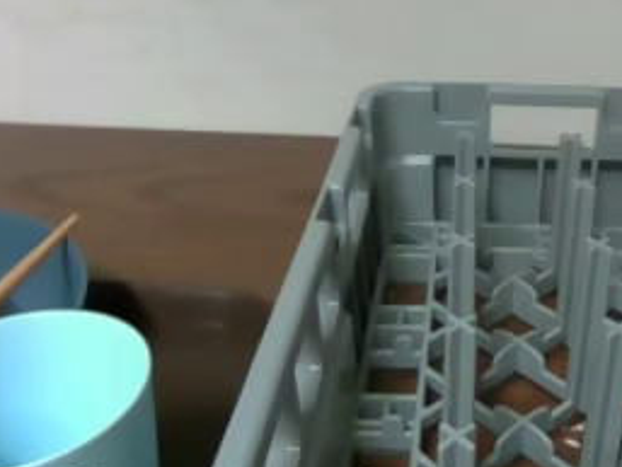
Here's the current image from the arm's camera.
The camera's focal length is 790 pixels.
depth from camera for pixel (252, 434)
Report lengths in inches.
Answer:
8.1
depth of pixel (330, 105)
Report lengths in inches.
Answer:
24.0
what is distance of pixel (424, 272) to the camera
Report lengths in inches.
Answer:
17.0
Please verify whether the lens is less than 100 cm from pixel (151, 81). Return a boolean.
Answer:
true
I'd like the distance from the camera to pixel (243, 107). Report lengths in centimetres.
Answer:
62.9
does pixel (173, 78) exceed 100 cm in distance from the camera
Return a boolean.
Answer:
false
